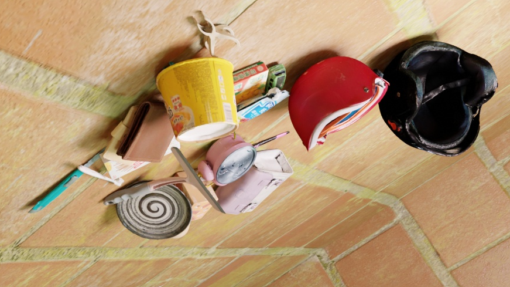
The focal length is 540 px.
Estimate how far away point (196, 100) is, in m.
0.857
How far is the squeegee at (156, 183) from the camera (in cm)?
118.3
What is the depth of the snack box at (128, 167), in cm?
107.5
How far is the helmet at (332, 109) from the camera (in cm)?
114.8
